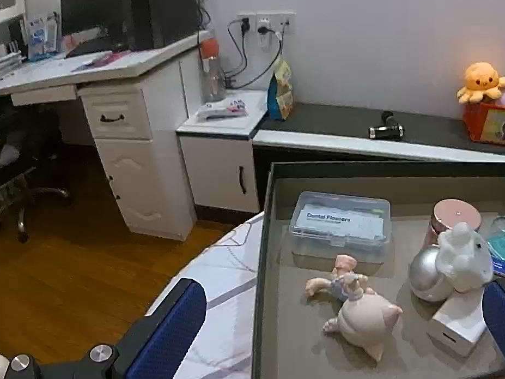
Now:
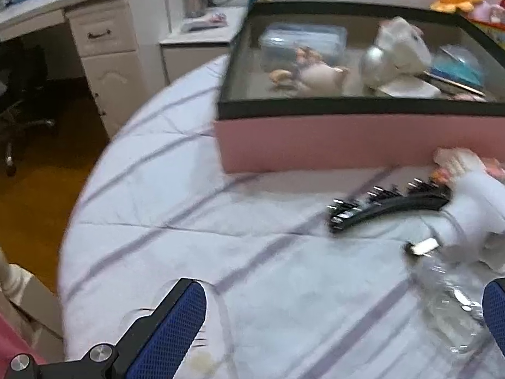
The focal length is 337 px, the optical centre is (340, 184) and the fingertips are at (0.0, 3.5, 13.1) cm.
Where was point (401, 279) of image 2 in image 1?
out of view
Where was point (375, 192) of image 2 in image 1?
out of view
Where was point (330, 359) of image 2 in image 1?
out of view
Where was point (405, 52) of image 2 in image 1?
[469, 278]
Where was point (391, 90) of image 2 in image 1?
[448, 315]
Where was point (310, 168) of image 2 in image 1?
out of view
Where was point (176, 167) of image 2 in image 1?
out of view
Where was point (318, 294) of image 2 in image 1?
out of view
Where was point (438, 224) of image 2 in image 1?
out of view
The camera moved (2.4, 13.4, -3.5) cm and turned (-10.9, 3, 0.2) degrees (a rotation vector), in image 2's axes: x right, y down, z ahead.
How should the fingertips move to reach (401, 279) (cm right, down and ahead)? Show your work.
Match in image 1: out of view, so can't triangulate
Estimated depth: about 18.3 cm
Right of the camera: about 3.4 cm
Down from the camera: about 5.4 cm
Offset = (right, down, depth) - fingertips = (3.4, 5.4, 18.3) - (0.0, 3.5, 13.1) = (3.4, 1.9, 5.2) cm
Between the fingers? no
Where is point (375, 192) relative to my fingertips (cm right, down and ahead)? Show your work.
Match in image 1: out of view, so can't triangulate
Estimated depth: about 21.8 cm
Right of the camera = (x - centre x) * depth / focal length = (375 - 340) * 21.8 / 337 = 2.3 cm
Down from the camera = (y - centre y) * depth / focal length = (192 - 184) * 21.8 / 337 = 0.5 cm
Offset = (right, down, depth) - fingertips = (2.3, 0.5, 21.8) - (0.0, 3.5, 13.1) = (2.3, -3.0, 8.7) cm
Between the fingers? no
